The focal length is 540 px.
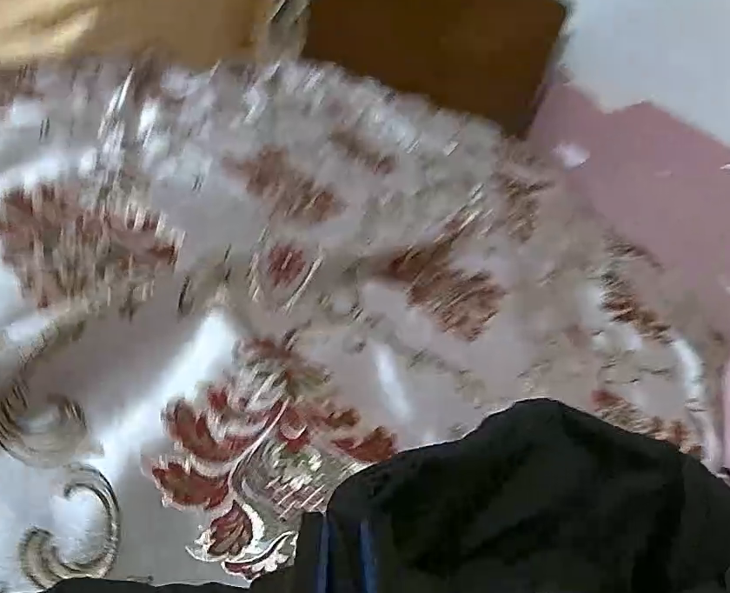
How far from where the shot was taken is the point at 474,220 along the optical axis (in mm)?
696

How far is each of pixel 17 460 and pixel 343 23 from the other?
121.5 centimetres

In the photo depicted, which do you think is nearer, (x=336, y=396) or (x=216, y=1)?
(x=336, y=396)

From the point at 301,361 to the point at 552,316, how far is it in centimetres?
37.4

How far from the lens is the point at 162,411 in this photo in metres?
0.273

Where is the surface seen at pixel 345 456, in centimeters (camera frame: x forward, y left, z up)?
(30.9, 1.1, -9.5)

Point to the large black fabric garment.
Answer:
[567, 509]

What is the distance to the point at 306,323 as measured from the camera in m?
0.394

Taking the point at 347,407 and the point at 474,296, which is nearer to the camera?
the point at 347,407

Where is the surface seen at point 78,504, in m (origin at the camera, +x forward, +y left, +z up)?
(0.204, 0.131, -0.090)

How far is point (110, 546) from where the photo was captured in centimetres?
19.7

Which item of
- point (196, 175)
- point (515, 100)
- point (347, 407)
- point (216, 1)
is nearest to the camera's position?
point (347, 407)

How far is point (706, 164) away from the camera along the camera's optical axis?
97.0 cm

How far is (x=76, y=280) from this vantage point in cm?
29.4

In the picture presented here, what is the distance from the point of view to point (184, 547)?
0.221 metres

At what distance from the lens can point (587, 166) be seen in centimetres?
129.5

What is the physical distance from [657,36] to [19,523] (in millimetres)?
1525

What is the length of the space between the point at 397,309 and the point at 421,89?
1.023 metres
